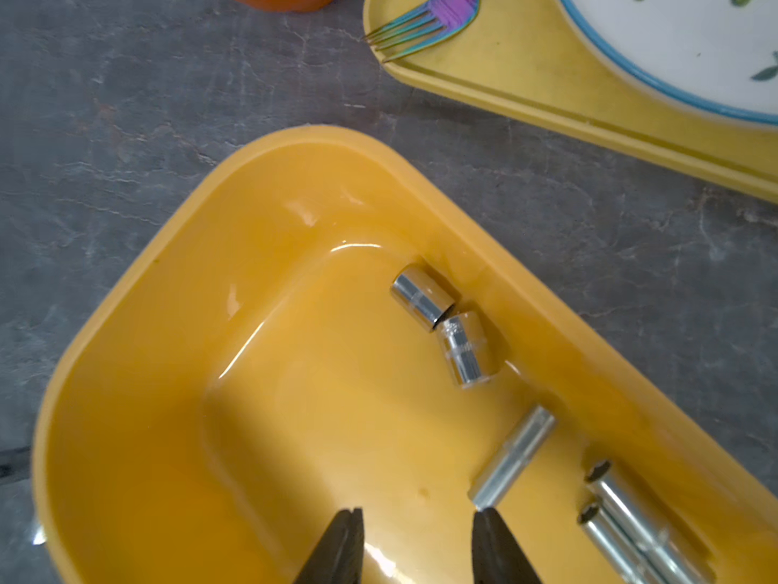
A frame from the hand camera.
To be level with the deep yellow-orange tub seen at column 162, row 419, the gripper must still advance 6.1 cm.
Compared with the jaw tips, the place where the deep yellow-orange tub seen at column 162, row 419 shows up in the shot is higher.
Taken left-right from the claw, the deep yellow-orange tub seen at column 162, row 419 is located 11.3 cm left.
